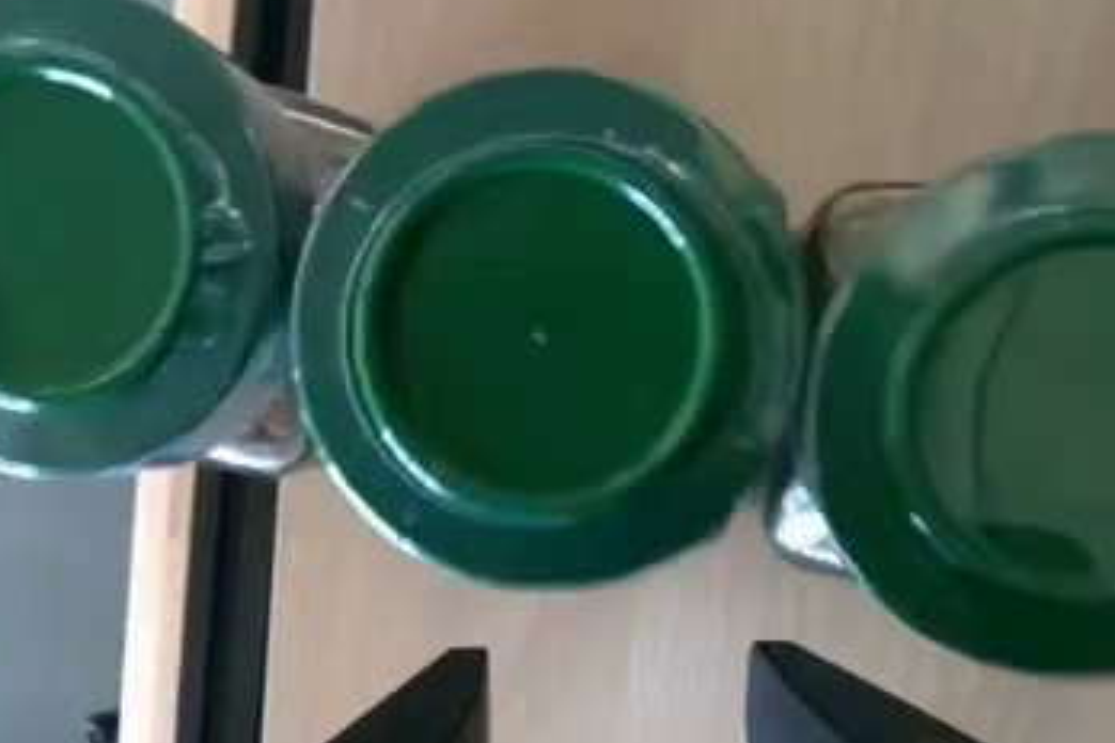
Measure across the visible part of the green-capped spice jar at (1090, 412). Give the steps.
Physical size ≈ 4.1 cm
Opposite edges: (1090, 132), (1090, 670)
Size in the image = 670 - 132 = 538 px
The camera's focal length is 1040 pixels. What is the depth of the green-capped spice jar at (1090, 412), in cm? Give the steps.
Depth = focal length × physical size / size in the image = 1040 × 4.1 / 538 = 7.9 cm
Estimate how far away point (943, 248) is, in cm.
7.8
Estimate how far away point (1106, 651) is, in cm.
8.1
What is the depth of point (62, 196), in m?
0.088
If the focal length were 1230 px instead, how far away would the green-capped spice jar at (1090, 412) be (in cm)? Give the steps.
Depth = focal length × physical size / size in the image = 1230 × 4.1 / 538 = 9.4 cm
